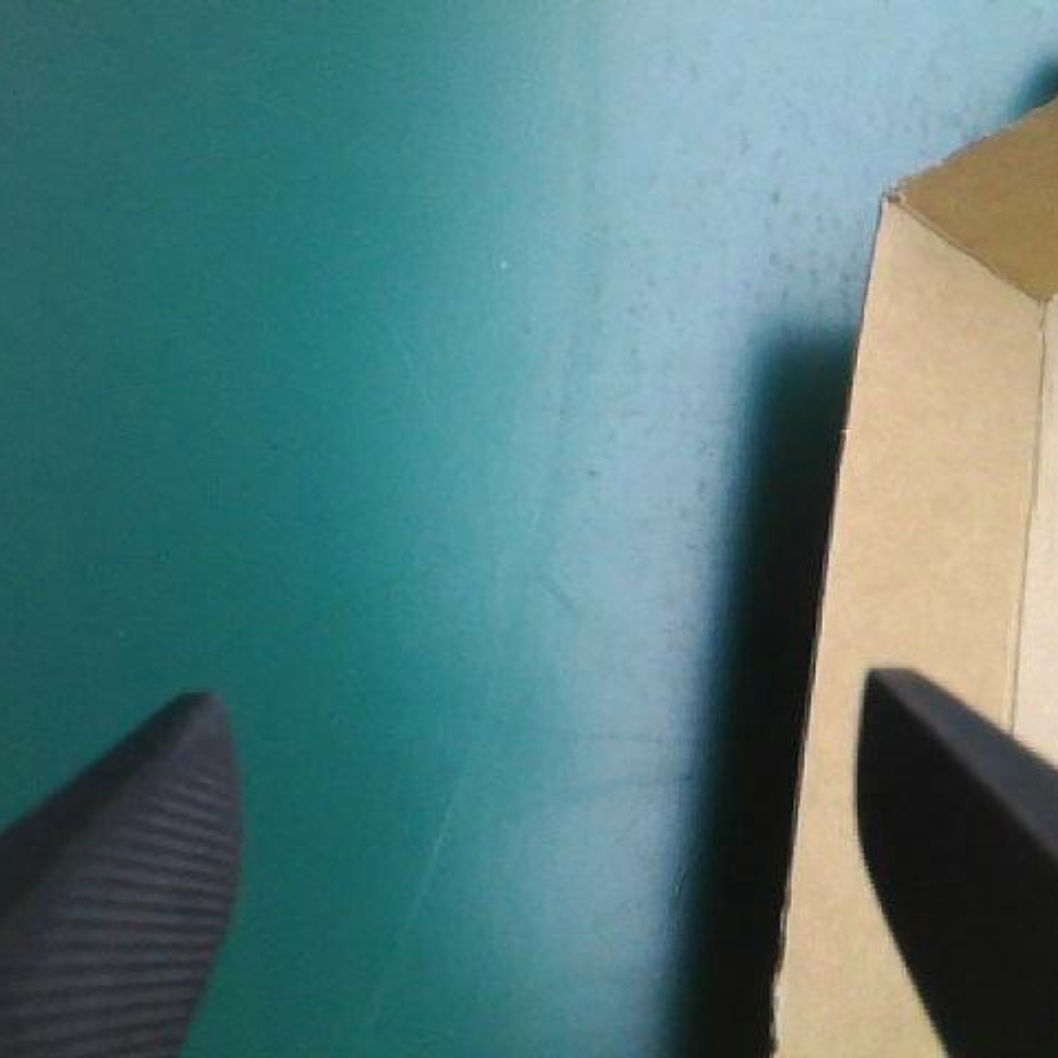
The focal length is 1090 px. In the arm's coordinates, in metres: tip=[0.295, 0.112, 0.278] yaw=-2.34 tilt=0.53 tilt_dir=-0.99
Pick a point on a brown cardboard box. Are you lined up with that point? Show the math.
Brown cardboard box: at (1039, 530)
Where the gripper would land: (452, 685)
Gap right in the image ~ 0.190 m
Gap up in the image ~ 0.044 m
Image right, in the arm's axes = (cos(yaw), sin(yaw)) = (cos(-2.34), sin(-2.34)) = (-0.696, -0.718)
Image up, in the arm's axes = (-sin(yaw), cos(yaw)) = (0.718, -0.696)
Move = gap right * image right + gap up * image up = 0.190 * (-0.696, -0.718) + 0.044 * (0.718, -0.696) = (-0.101, -0.167) m
New position = tip + move = (0.295, 0.112) + (-0.101, -0.167) = (0.194, -0.055) m
Distance to move = sqrt((-0.101)**2 + (-0.167)**2) = 0.195 m
Lined up (within 0.02 m)? 0.195 >= 0.02, so no
